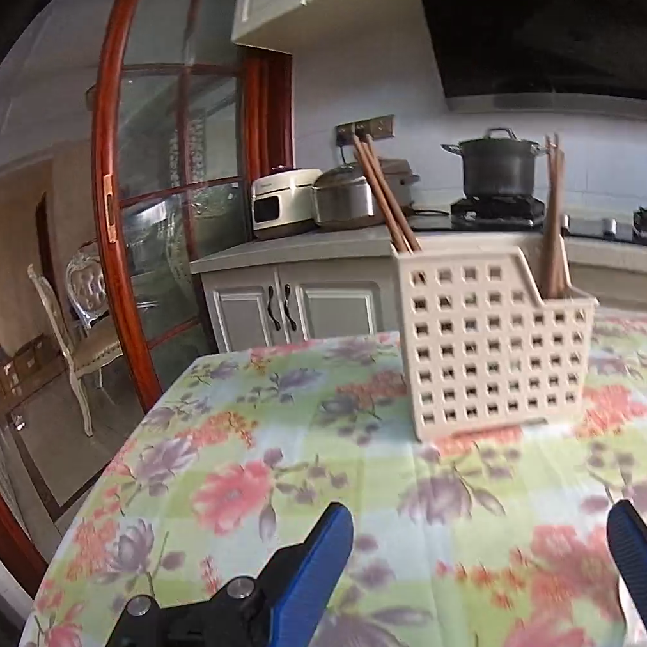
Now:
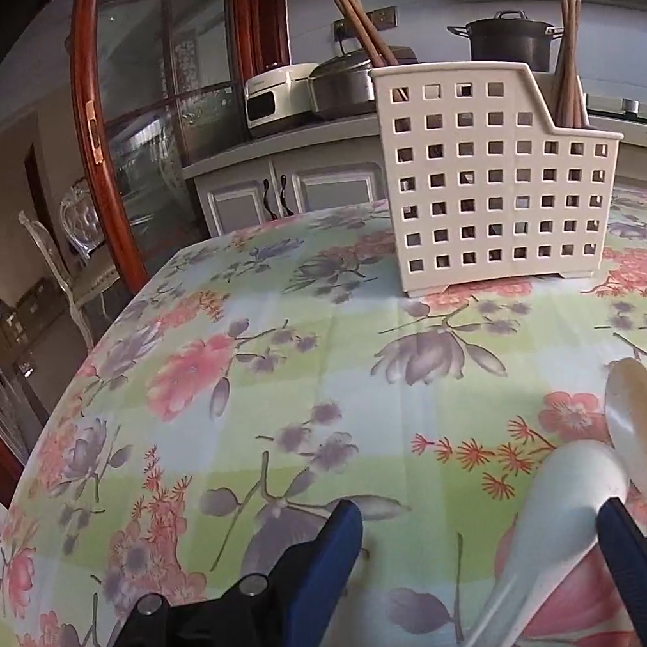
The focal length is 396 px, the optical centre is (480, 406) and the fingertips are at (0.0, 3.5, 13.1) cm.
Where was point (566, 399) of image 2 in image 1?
[551, 531]
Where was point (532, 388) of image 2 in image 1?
[525, 524]
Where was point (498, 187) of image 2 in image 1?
[495, 354]
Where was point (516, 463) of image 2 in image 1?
[515, 582]
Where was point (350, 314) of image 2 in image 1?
[373, 457]
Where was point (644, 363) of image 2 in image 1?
[613, 497]
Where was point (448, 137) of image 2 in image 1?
[456, 315]
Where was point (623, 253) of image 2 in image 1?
[599, 391]
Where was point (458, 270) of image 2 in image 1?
[462, 422]
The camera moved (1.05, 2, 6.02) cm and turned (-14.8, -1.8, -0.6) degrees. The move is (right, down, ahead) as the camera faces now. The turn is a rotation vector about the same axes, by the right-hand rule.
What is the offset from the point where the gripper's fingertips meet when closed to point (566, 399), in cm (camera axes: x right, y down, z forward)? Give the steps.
Match in image 1: (551, 531)
Lens distortion: too large to triangulate
Depth ≈ 18.5 cm
Right of the camera = (x − centre x) × depth / focal length = (566 − 480) × 18.5 / 396 = 4.0 cm
Down from the camera = (y − centre y) × depth / focal length = (399 − 406) × 18.5 / 396 = -0.3 cm
Offset = (right, down, depth) − fingertips = (4.0, -0.3, 18.5) − (0.0, 3.5, 13.1) = (4.0, -3.8, 5.4) cm
If I closed now, would that point be between the fingertips? no
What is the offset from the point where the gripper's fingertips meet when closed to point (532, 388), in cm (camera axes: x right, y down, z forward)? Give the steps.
Match in image 1: (525, 524)
Lens distortion: too large to triangulate
Depth ≈ 19.0 cm
Right of the camera = (x − centre x) × depth / focal length = (532 − 480) × 19.0 / 396 = 2.5 cm
Down from the camera = (y − centre y) × depth / focal length = (388 − 406) × 19.0 / 396 = -0.9 cm
Offset = (right, down, depth) − fingertips = (2.5, -0.9, 19.0) − (0.0, 3.5, 13.1) = (2.5, -4.4, 5.9) cm
If I closed now, would that point be between the fingertips? no
